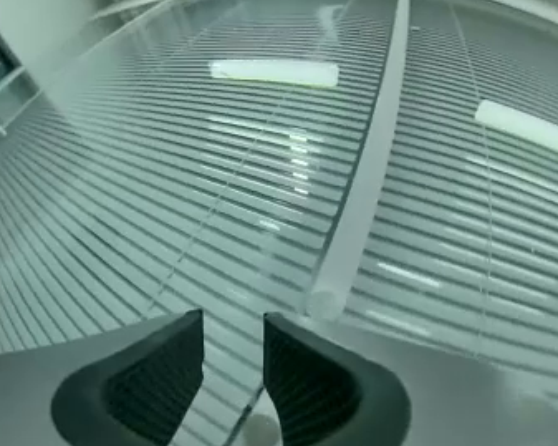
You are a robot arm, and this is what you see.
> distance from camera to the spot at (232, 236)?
About 302 mm.
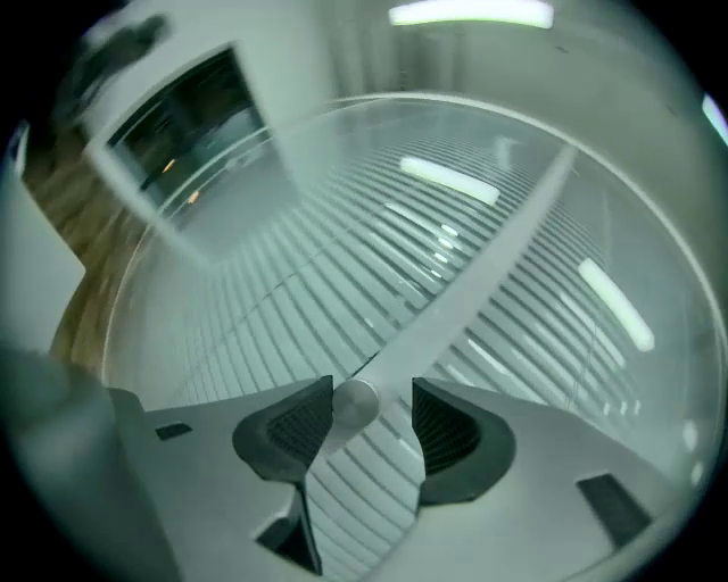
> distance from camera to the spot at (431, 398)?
About 79 mm.
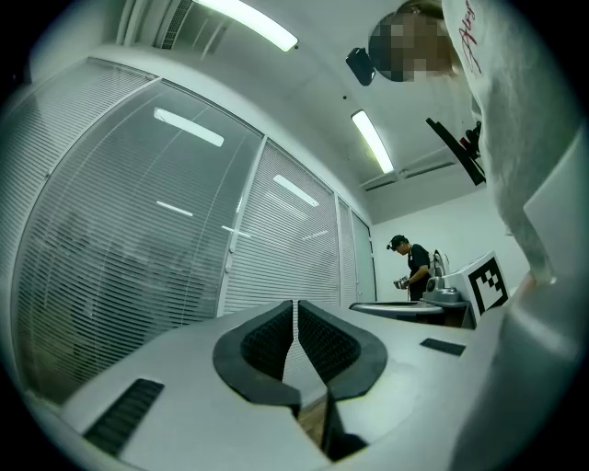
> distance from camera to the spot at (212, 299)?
About 602 mm.
